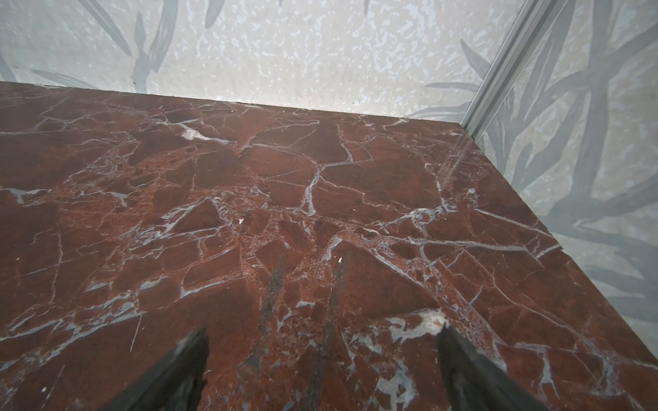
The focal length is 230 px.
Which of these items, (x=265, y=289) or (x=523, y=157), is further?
(x=523, y=157)

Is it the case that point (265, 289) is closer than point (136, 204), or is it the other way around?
point (265, 289)

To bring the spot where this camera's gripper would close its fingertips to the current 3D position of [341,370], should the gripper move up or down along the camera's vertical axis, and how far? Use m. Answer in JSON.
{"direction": "down", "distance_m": 0.052}

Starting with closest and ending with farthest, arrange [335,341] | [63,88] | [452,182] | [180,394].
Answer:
1. [180,394]
2. [335,341]
3. [452,182]
4. [63,88]

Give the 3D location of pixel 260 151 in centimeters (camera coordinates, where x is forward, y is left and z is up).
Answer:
(30.6, 7.8, 6.8)

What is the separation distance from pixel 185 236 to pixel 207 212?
0.030 metres

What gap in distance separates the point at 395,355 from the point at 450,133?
0.360m

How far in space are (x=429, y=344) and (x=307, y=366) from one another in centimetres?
9.1

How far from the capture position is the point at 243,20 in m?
0.346

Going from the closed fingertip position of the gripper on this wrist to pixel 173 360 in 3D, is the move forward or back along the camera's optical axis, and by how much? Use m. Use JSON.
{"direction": "back", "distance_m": 0.019}

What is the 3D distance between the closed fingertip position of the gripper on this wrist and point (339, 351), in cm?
8.3

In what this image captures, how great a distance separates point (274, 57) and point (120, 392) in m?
0.412

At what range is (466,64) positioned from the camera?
39.4cm

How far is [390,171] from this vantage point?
30.6cm

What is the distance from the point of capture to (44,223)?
20.5cm

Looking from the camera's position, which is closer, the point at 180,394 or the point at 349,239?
the point at 180,394

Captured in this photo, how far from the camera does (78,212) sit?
21.6cm

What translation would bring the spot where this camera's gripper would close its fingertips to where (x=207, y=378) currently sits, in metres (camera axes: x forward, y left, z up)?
(0.050, 0.069, -0.050)

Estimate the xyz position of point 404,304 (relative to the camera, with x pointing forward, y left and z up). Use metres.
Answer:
(0.190, -0.069, -0.074)

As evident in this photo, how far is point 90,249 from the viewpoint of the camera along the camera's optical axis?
193 mm

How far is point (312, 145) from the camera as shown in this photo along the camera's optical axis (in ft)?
1.069

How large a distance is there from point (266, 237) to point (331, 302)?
81mm

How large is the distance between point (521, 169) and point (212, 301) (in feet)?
1.496

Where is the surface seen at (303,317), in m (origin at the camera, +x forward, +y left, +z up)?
(0.175, 0.013, -0.078)

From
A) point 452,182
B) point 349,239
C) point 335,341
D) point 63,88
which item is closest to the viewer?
point 335,341

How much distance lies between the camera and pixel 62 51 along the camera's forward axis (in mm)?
365

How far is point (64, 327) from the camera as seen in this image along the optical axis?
0.508ft
